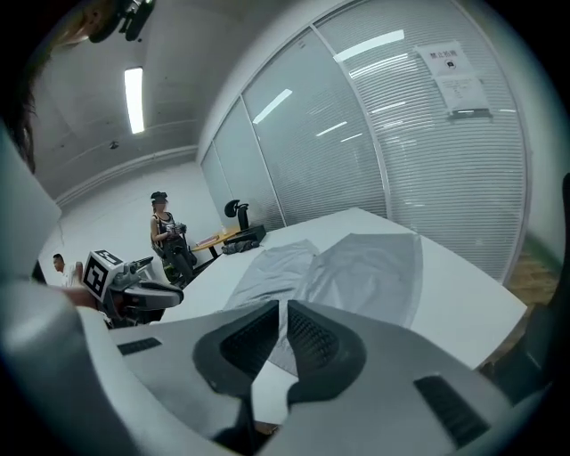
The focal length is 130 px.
Distance from the surface at [410, 217] to the surface at [302, 274]? Answer in cm. A rough figure will do. Just the number.

90

The surface at [169, 165] farther than the surface at [371, 175] by? Answer in cm. A rough figure will do. Just the number.

142

What depth does the camera see the surface at [410, 217] at? Answer in cm. A rough figure will do. Just the number.

72

How far does the camera sit from the surface at [302, 274]? Answer in cm. A rough figure will do. Just the number.

39

